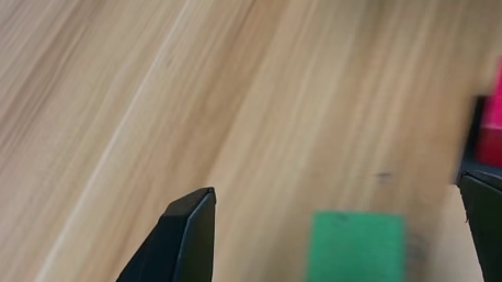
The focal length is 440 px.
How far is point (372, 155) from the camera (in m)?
0.250
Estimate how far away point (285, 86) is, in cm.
28.7
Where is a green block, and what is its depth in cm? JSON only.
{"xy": [356, 262], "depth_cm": 22.4}
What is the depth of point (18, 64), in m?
0.372
